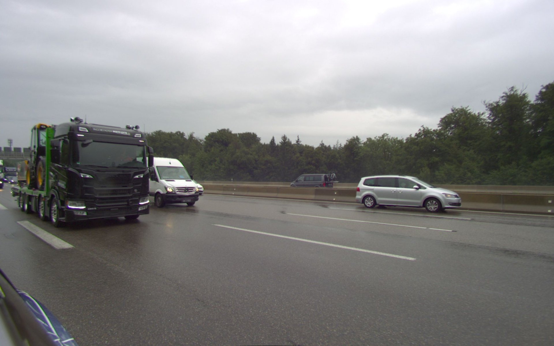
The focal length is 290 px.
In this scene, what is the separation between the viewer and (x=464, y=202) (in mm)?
14537

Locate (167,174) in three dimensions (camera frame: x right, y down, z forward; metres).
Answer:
(-6.01, 0.14, 16.40)

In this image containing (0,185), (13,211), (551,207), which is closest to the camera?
(551,207)

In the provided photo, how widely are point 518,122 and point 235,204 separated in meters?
70.5

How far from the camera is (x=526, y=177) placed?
163 ft

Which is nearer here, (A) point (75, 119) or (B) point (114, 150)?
(A) point (75, 119)

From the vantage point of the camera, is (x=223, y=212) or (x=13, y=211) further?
(x=13, y=211)

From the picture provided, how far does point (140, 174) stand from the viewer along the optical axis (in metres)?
9.69

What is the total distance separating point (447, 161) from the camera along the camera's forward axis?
215ft

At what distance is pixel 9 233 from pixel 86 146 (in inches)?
138

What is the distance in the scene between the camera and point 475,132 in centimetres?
6566

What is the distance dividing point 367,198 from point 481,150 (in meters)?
68.4

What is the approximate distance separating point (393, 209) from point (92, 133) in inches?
510

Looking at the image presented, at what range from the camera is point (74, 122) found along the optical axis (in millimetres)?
8768

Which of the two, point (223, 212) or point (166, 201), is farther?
point (166, 201)

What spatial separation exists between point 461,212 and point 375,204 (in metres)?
4.28

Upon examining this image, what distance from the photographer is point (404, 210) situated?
13937 mm

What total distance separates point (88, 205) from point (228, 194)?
18.3m

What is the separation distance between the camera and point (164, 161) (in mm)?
15961

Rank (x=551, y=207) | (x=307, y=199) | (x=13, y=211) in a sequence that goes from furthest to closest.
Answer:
(x=307, y=199), (x=13, y=211), (x=551, y=207)

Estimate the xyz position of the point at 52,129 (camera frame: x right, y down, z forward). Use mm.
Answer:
(-9042, -1704, 11794)

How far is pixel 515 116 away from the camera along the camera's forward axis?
202 feet

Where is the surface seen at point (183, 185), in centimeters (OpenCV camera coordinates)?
(-462, 67, 1492)
